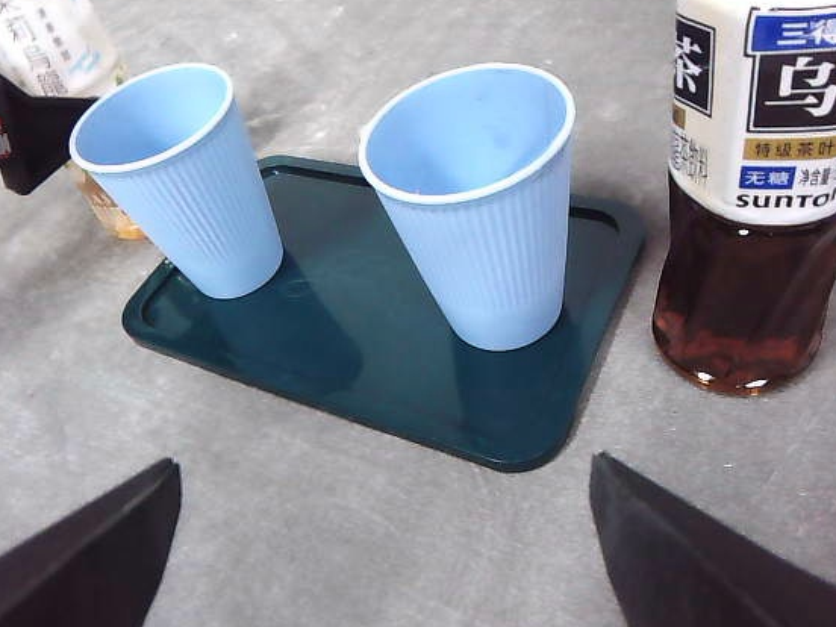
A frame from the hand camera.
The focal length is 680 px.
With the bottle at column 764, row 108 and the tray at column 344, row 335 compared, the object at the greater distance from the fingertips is the tray.
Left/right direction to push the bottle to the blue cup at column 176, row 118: left.
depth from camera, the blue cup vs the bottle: farther
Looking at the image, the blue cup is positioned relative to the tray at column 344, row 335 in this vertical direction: up.
